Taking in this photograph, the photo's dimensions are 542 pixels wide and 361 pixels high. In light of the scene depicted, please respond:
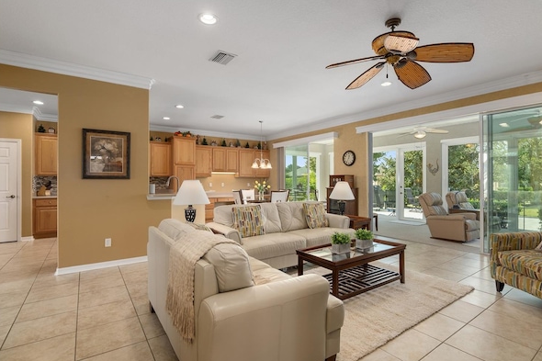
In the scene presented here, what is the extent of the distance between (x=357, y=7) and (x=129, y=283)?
12.8 ft

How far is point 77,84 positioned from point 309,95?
3.56 meters

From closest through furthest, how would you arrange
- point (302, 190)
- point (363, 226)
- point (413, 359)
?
1. point (413, 359)
2. point (363, 226)
3. point (302, 190)

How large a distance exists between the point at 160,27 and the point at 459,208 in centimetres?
716

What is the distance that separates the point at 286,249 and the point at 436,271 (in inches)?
82.8

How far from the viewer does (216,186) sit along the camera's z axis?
9.06 meters

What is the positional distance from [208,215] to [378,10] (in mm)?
6676

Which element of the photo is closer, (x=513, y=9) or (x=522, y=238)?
(x=513, y=9)

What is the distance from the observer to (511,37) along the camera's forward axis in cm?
303

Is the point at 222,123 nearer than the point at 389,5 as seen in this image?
No

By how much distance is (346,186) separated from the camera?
4.57 m

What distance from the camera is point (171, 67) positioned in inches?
155

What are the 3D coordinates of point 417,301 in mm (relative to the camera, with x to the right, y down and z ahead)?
(1503, 1242, 2913)

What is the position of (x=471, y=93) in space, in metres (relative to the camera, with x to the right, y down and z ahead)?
(3.34, -1.45, 4.68)

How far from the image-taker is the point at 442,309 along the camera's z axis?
2787 millimetres

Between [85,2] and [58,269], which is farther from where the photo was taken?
[58,269]

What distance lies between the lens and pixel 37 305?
3.01 metres

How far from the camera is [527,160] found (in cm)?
426

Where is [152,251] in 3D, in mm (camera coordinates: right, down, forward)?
(-1085, 646, 2660)

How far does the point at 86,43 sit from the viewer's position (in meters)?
3.28

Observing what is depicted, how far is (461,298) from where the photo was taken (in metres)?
3.00

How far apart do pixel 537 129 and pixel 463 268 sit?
2347 mm

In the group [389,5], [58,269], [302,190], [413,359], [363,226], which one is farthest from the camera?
[302,190]
